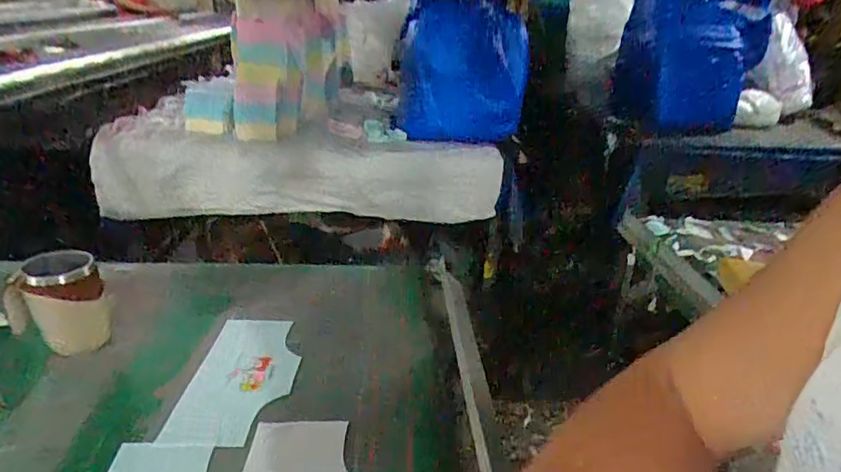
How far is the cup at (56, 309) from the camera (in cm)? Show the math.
Edge pixels: (3, 302), (111, 303)
Real span ≈ 15.7 cm
Span in pixels = √((111 − 3)² + (303 − 302)²) = 108 px
Focal length ≈ 540 px
Distance from the camera = focal length × real span / span in pixels = 540 × 15.7 / 108 = 78.5 cm
